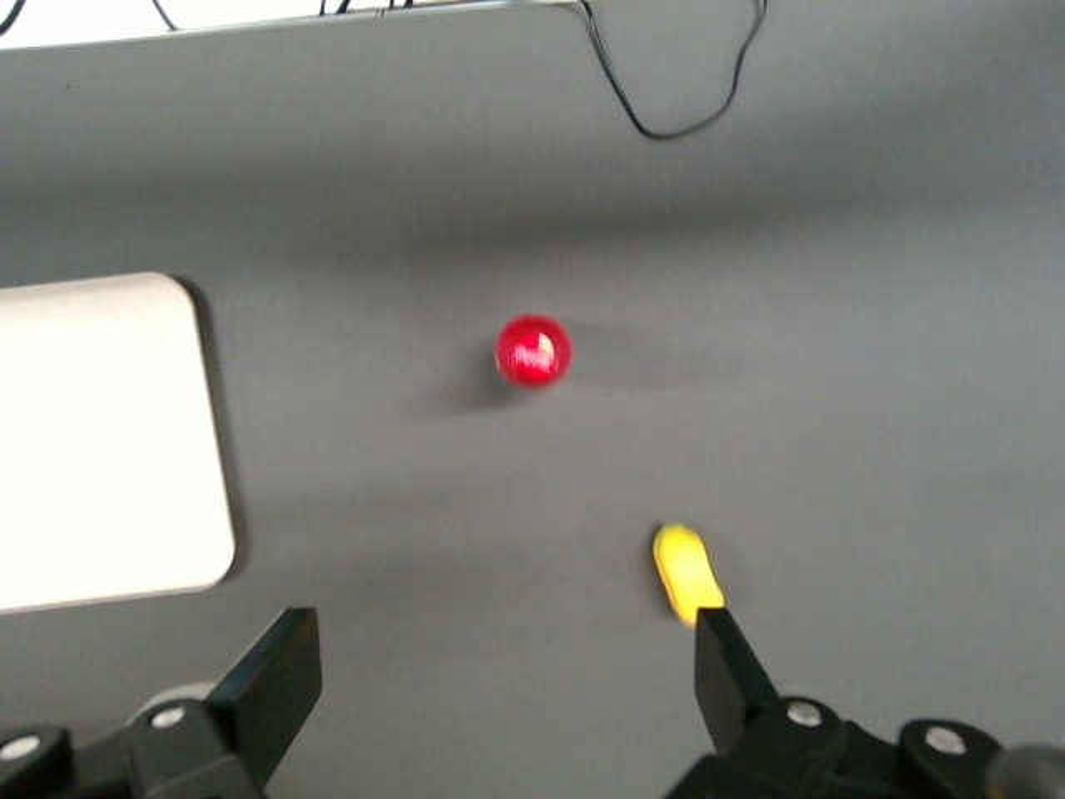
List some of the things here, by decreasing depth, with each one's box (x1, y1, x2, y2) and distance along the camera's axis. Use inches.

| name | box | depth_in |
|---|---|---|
| white rectangular tray | [0, 275, 235, 613] | 21.3 |
| red ball | [496, 315, 571, 390] | 16.6 |

